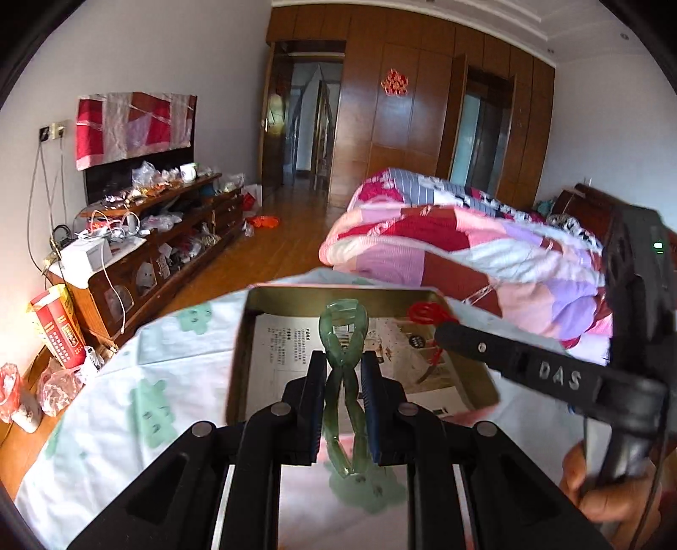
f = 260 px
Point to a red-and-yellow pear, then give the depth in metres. not in frame
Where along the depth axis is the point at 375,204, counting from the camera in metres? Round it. 1.01 m
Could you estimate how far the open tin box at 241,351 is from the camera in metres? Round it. 0.19 m
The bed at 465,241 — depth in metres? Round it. 0.68 m
